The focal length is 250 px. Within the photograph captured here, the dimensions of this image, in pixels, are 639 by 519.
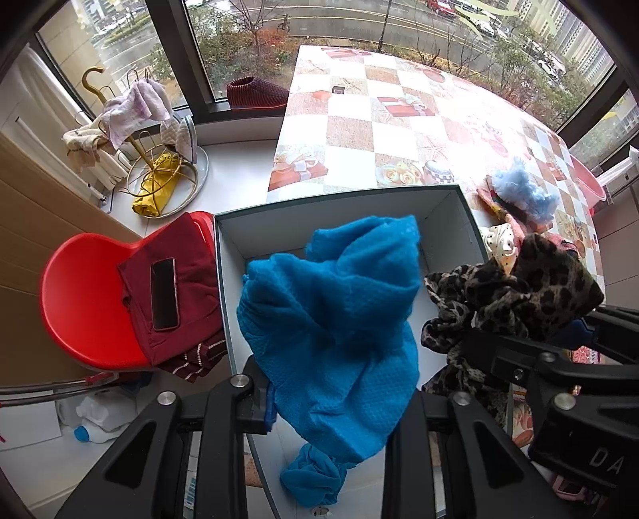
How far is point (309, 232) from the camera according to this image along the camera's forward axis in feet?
0.734

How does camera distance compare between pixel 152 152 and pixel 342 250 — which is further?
pixel 152 152

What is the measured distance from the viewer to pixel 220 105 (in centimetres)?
77.9

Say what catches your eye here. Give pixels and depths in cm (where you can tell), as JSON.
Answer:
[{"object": "dark red garment", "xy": [195, 293], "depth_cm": 48.2}, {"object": "red chair", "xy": [84, 303]}, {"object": "gold wire rack", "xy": [160, 168]}, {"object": "blue cloth", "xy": [335, 311], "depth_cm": 6.5}]

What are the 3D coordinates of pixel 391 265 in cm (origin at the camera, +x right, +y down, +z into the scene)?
(2.0, -0.2, 6.1)

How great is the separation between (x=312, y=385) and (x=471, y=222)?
185 millimetres

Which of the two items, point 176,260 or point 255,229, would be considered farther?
point 176,260

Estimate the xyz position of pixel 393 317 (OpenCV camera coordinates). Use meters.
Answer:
(0.021, 0.012, 0.062)

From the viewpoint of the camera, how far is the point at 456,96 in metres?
0.340

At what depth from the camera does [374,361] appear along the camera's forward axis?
6.6 cm

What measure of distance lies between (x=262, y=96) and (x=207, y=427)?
3.133 ft

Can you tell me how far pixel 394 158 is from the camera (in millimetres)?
294

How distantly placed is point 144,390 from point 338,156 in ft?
3.282

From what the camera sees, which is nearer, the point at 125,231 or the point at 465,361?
the point at 465,361

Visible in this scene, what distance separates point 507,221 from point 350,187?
0.714ft

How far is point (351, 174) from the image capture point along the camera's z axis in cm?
28.5

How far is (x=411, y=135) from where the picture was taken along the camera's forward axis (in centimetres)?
30.7

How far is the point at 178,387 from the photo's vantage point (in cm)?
71.6
